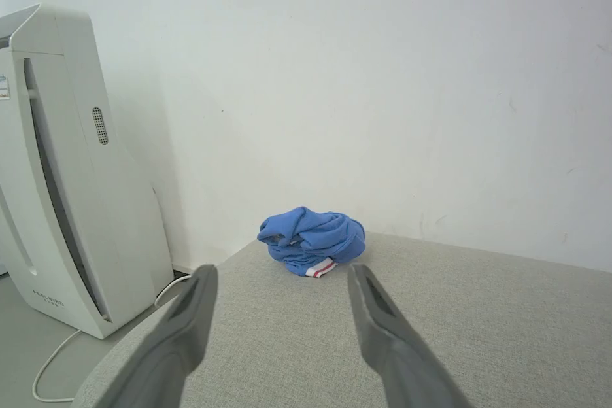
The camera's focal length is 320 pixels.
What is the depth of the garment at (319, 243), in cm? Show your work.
Real size ≈ 14.4 cm
Opposite edges: (258, 233), (362, 251)
Size in pixels = √((362 − 258)² + (251 − 233)²) = 106 px
Distance = focal length × real size / size in pixels = 320 × 14.4 / 106 = 43.5 cm
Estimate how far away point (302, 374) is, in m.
0.302
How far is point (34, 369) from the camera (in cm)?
81.8
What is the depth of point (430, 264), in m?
0.458
